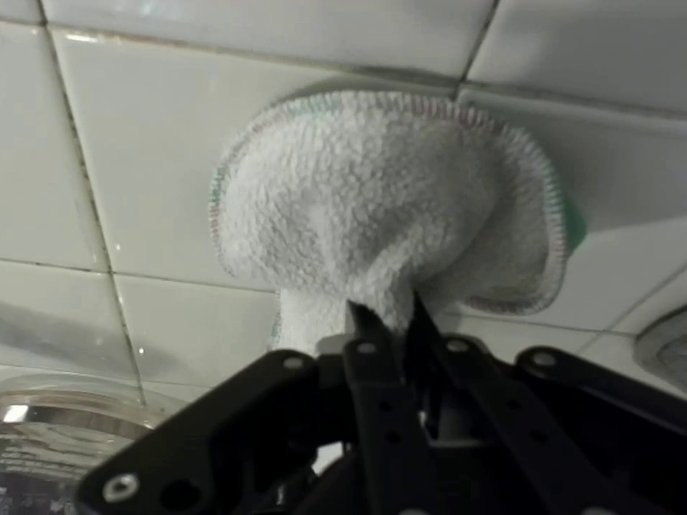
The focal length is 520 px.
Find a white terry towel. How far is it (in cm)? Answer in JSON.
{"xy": [356, 194], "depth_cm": 13.8}
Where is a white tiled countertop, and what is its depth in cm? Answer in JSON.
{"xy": [172, 135], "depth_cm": 16.3}
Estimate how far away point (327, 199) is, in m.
0.142
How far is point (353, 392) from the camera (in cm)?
10.3
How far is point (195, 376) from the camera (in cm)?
30.3
